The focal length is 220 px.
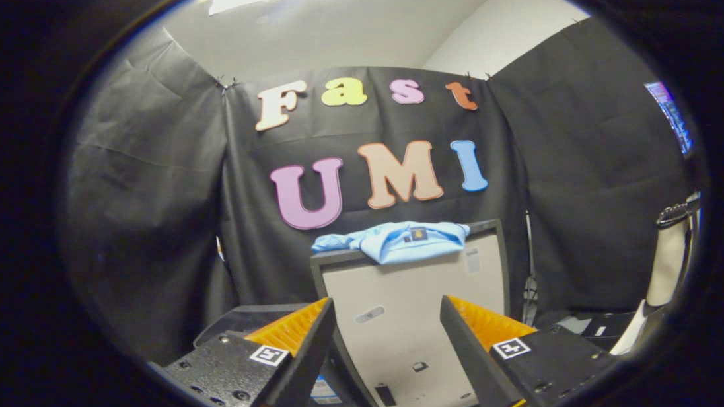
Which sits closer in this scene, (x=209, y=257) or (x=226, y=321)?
(x=226, y=321)

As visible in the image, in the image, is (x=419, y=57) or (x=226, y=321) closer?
(x=226, y=321)

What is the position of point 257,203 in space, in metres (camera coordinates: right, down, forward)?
(-0.444, -0.005, 0.841)

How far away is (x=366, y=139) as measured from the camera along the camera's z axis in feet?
2.923

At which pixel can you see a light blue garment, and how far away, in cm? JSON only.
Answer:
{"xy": [396, 238], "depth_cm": 34.3}

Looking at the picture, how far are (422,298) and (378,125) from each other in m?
0.836

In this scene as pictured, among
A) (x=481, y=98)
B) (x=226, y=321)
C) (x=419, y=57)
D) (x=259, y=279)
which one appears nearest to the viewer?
(x=226, y=321)

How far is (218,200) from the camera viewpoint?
2.508 feet

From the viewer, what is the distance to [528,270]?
899 mm

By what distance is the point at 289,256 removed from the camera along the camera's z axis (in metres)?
0.811

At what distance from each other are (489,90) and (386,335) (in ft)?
5.355

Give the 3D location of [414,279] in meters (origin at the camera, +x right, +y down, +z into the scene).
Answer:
(0.086, 0.147, 0.338)

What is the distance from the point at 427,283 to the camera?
0.338 m

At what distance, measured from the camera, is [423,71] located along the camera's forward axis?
3.543 feet

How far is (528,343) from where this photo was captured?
0.050 meters

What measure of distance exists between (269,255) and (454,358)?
761mm

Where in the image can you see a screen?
(671,116)

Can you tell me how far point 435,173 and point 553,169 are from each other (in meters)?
0.675

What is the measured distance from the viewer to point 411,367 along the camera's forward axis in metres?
0.304
